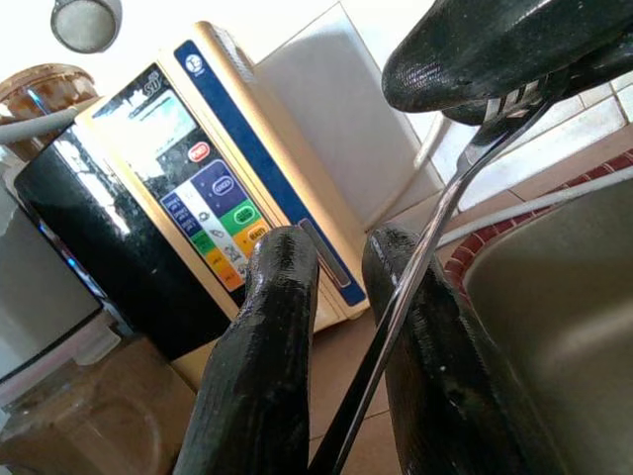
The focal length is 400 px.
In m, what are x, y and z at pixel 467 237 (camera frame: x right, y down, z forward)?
(0.153, 0.001, 0.414)

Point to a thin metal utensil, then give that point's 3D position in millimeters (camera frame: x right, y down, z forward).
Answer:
[406,286], at (16, 9, 73)

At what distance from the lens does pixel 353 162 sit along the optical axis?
480mm

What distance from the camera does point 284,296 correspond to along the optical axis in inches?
2.83

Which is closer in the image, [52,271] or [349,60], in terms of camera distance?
[52,271]

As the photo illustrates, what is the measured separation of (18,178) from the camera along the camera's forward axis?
36.1cm

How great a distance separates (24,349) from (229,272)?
169mm

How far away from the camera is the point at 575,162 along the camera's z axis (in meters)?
0.423

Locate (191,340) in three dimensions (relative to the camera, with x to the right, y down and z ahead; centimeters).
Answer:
(-12.3, 9.9, 38.2)

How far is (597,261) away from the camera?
38.2 centimetres

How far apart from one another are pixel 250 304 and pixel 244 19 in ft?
1.534

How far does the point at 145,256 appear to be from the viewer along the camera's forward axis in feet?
1.185

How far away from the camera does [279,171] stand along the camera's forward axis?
0.324 m

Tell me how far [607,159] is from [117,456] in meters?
0.509

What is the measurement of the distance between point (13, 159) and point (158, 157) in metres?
0.159

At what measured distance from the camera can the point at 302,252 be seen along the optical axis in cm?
9.3

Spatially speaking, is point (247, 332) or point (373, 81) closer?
point (247, 332)

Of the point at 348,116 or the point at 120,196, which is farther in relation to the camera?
the point at 348,116
